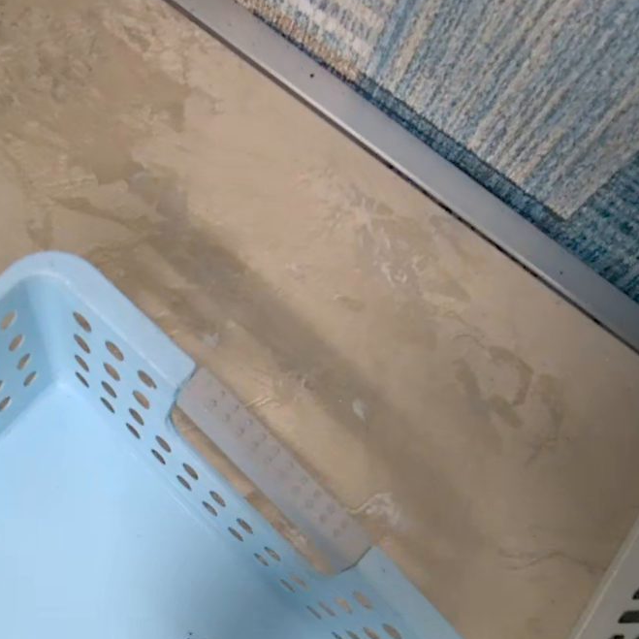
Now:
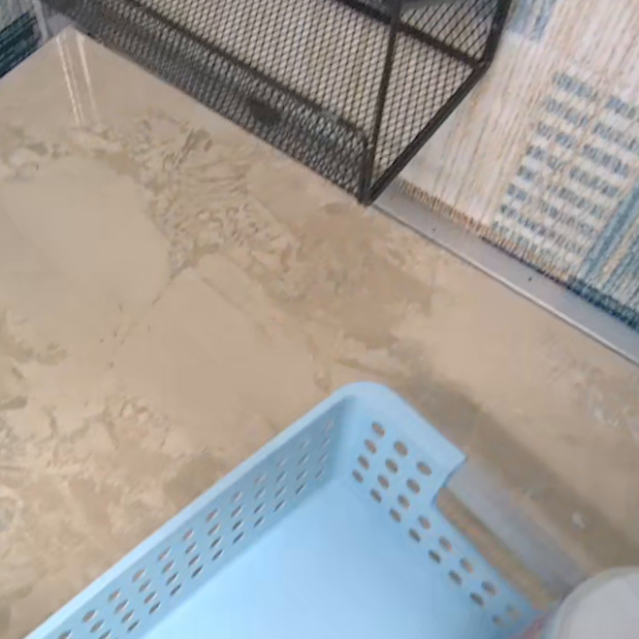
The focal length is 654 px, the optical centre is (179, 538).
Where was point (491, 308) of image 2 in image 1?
[260, 119]
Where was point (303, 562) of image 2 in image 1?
[24, 500]
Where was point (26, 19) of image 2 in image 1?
out of view
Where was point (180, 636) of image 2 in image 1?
out of view
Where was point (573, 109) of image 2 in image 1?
out of view
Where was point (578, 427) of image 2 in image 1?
[361, 286]
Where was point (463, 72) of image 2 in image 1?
out of view
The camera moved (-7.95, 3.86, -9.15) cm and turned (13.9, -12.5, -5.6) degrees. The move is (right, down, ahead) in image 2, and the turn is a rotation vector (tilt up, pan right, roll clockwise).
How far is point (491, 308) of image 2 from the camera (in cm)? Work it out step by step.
Match in image 1: (260, 119)
Lens distortion: small, but non-square pixels can throw off triangulation
Depth ≈ 44.1 cm
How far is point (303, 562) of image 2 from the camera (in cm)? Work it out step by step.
Match in image 1: (24, 500)
Lens distortion: small
With the camera's turn undone = (24, 500) rotated by (-13.9, 12.5, 5.6) degrees = (165, 651)
Disparity in x = 165 − 303 = -138 px
Pixels from centre = 165 − 179 = -14 px
Depth = (focal length × move right − pixels from centre × move ahead) ÷ disparity = (654 × (-7.95) − (-14) × (-9.15)) ÷ (-138) = (-5199.3 − 128.1) ÷ (-138) = -5327.4 ÷ (-138) = 38.6 cm
